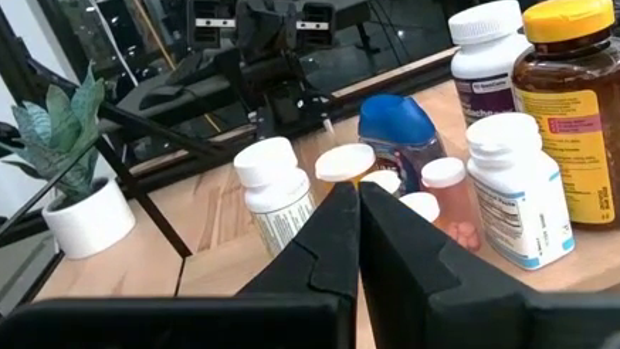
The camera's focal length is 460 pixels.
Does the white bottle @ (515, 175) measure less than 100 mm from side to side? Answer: yes
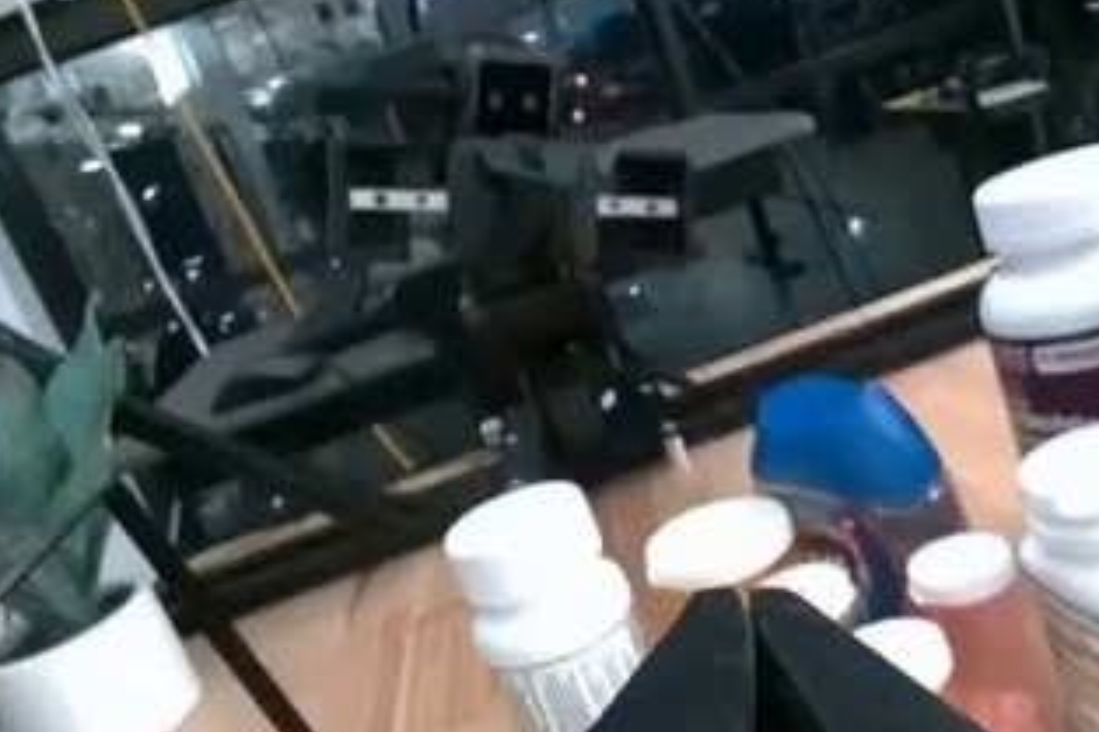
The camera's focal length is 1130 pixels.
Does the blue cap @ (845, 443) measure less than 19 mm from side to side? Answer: no
